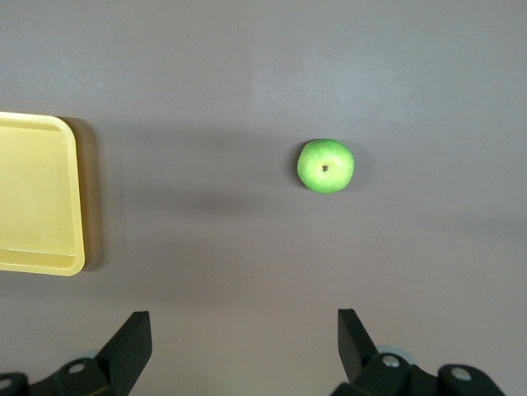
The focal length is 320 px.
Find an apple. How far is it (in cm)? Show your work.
Pixel: (326, 162)
Edge pixels: (297, 166), (353, 166)
Apparent size = 353 - 297 = 56 px
Real size ~ 7.5 cm
Distance = focal length * real size / apparent size = 320 * 7.5 / 56 = 42.9 cm
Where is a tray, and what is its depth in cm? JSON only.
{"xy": [41, 223], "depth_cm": 54.4}
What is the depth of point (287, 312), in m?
0.560
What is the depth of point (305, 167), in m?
0.433
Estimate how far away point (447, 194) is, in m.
0.486
